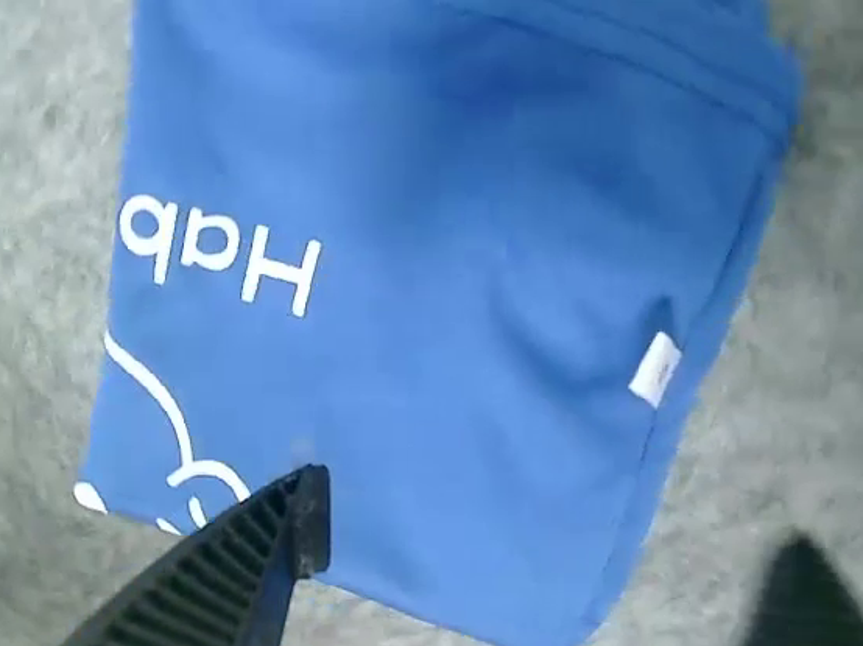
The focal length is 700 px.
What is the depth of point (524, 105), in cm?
17.2
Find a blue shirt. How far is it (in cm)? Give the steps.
Position in the image: (489, 232)
Endpoints: (113, 264), (722, 338)
Apparent size = sqrt((722 - 113)**2 + (338 - 264)**2) = 613 px
True size ~ 16.6 cm
Distance from the camera = focal length * true size / apparent size = 700 * 16.6 / 613 = 19.0 cm
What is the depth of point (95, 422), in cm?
21.4
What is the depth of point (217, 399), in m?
0.205
